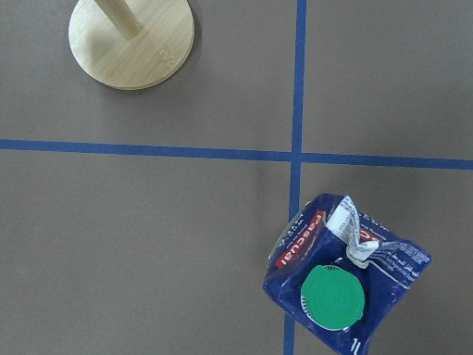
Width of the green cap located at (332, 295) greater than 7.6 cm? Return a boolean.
False
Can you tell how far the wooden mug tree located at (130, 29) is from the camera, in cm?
Roughly 41.6 cm.
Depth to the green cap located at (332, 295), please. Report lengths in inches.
Roughly 8.7 in.
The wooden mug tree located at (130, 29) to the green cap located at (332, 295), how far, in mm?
Roughly 326 mm.
